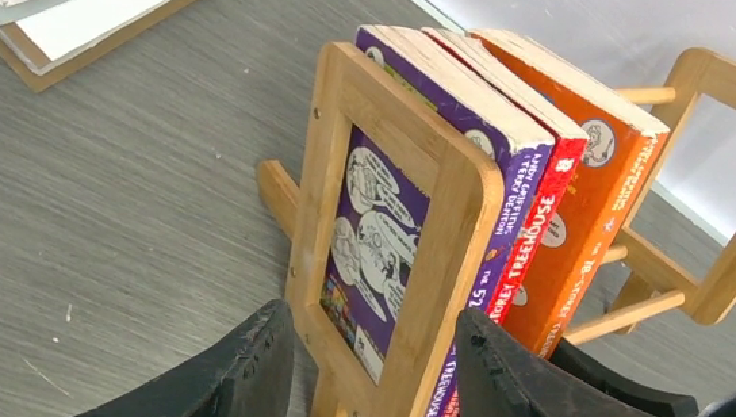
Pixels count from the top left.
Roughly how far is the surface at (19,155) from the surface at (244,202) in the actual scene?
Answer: 144 mm
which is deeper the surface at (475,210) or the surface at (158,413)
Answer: The surface at (475,210)
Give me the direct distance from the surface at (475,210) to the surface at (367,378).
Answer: 160 mm
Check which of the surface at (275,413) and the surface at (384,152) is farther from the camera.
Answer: The surface at (384,152)
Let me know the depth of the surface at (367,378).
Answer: 349 mm
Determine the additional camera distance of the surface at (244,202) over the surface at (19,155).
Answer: 64 mm
